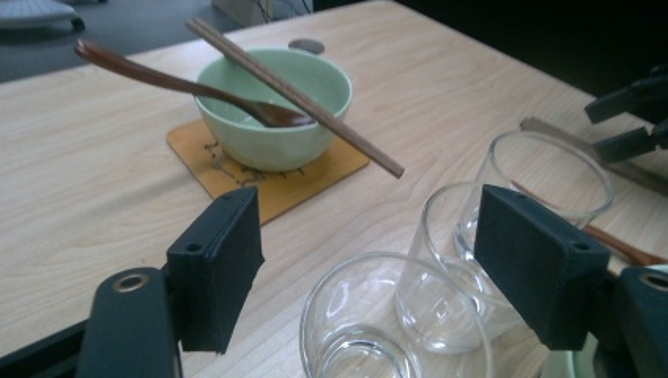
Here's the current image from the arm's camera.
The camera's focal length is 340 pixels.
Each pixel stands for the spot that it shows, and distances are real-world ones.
Question: How long would a straight line from the spot at pixel (560, 93) to the spot at pixel (265, 122) be?
Answer: 399mm

Question: Camera distance of the spot at pixel (265, 122)?
Answer: 278mm

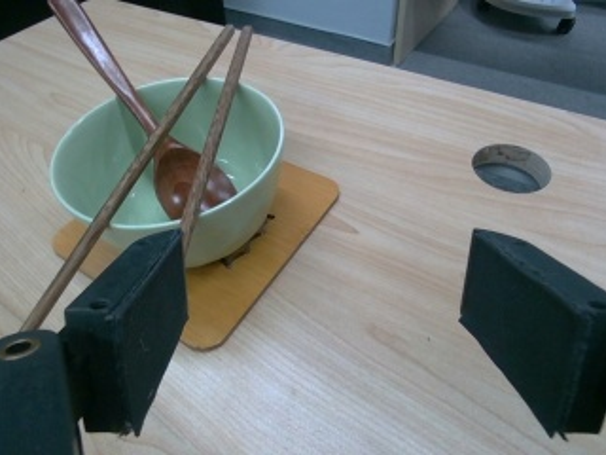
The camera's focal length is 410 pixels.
Question: How long would a straight line from the spot at pixel (603, 345) to the spot at pixel (285, 313) be?
Answer: 165mm

Question: Camera distance of the spot at pixel (266, 300)?
Answer: 225mm

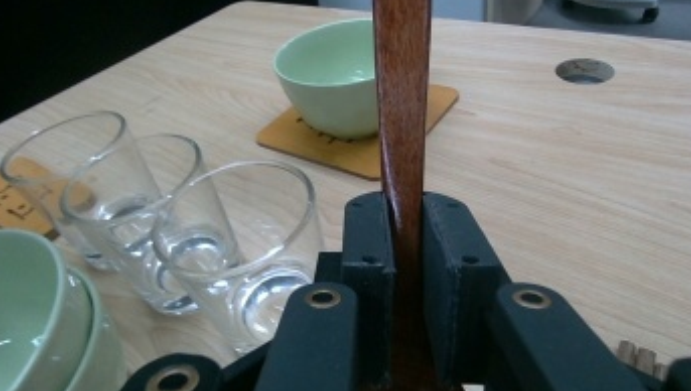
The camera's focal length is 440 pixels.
Question: How long would a straight line from the spot at pixel (476, 174) to the spot at pixel (53, 248) be?
Answer: 253mm

Question: Camera distance of the spot at pixel (73, 317)?
Answer: 173mm

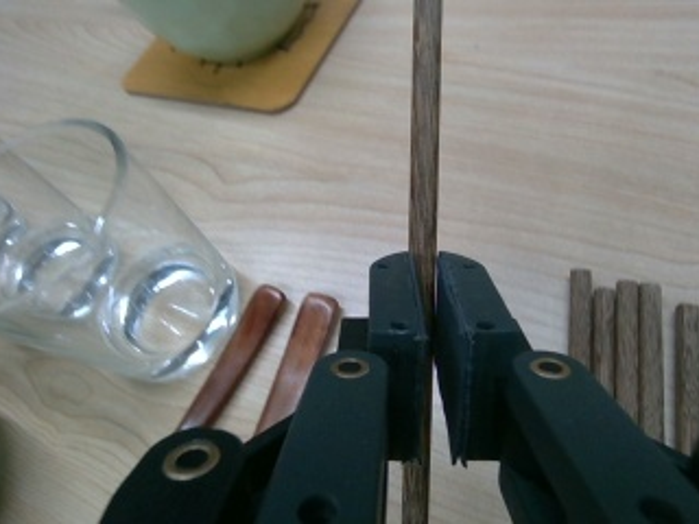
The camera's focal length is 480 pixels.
Question: How long would a straight line from the spot at pixel (221, 123) to the spot at pixel (590, 411) be?
Answer: 264mm

Question: Camera distance of the spot at pixel (590, 411)?
Answer: 59mm

